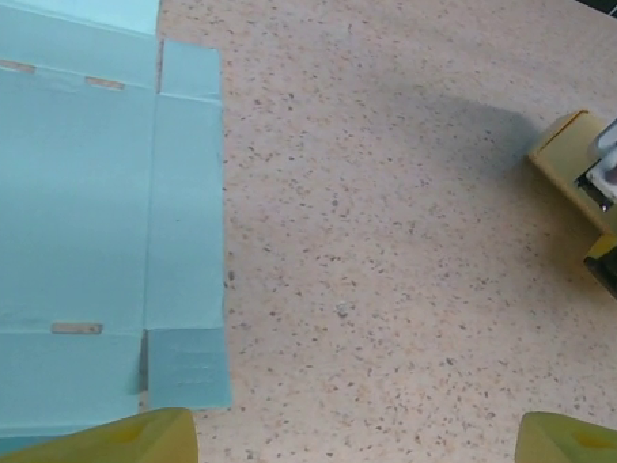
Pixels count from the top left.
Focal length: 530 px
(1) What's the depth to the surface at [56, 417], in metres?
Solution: 0.224
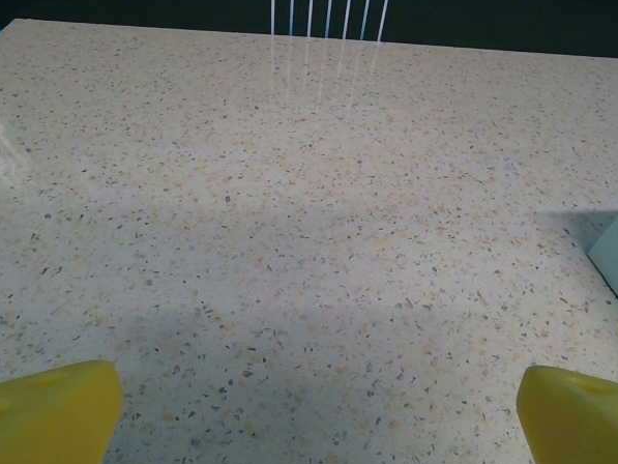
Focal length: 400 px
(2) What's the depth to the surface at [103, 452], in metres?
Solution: 0.089
